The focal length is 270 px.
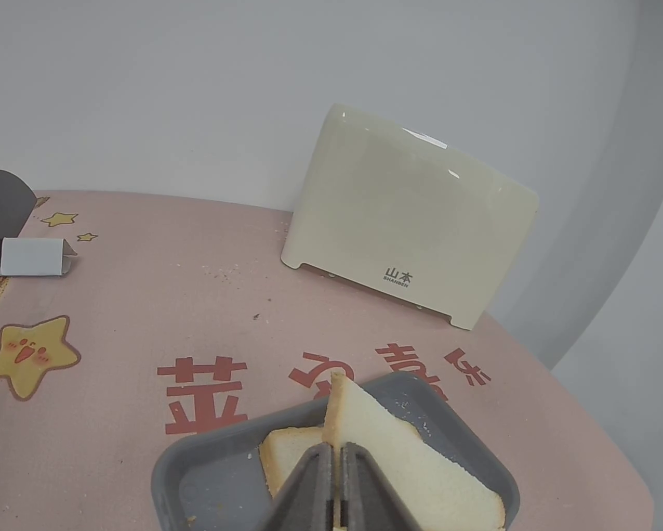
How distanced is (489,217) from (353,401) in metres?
0.219

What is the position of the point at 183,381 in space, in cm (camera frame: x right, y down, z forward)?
(-7.6, 5.7, 12.1)

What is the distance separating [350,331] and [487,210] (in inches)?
6.50

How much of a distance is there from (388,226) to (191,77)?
325 mm

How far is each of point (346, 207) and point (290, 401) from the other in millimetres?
170

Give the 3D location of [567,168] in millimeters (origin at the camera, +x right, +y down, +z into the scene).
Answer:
(782, -356, 730)

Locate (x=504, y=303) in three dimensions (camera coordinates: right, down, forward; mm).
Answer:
(732, 141, 1028)

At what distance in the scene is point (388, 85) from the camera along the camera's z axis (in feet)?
1.361

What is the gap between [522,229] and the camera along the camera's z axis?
236 millimetres

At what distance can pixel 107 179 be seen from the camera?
1.029 ft

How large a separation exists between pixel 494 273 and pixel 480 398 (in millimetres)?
129

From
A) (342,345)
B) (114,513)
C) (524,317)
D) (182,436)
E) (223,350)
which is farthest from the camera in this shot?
(524,317)

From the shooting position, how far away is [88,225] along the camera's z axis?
0.743 ft

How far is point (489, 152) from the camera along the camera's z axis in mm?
565

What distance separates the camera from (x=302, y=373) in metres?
0.153

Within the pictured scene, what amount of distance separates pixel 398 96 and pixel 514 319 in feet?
3.887

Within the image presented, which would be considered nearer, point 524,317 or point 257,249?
point 257,249

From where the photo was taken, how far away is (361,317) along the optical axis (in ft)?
0.765

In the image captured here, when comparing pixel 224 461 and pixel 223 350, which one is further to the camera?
pixel 223 350

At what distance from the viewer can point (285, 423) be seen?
10.7cm

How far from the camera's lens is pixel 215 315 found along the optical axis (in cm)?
17.5

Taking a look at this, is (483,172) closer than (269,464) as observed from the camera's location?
No

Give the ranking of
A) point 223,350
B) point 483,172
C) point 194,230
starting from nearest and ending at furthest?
1. point 223,350
2. point 483,172
3. point 194,230
